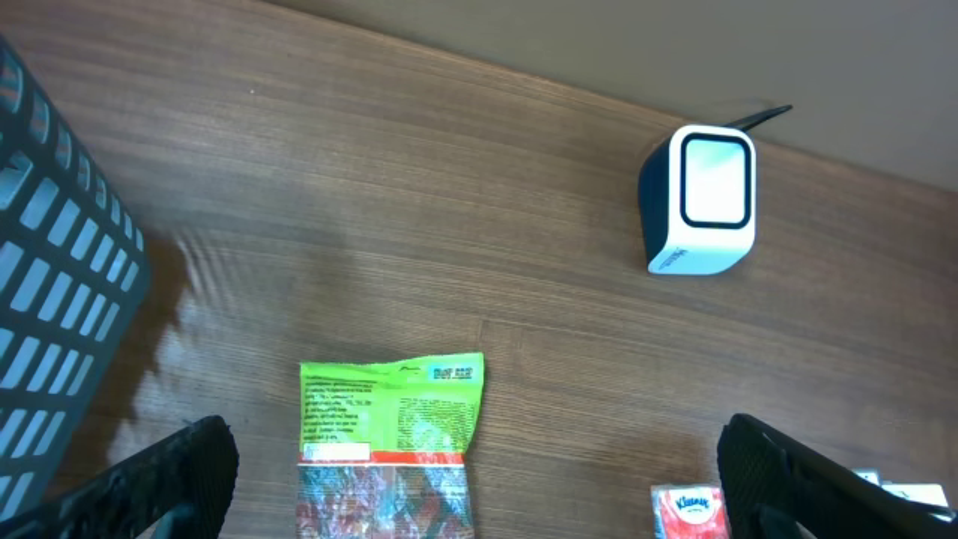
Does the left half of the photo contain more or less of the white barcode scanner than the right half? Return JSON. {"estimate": "less"}
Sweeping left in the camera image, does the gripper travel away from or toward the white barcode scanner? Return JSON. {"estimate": "away from"}
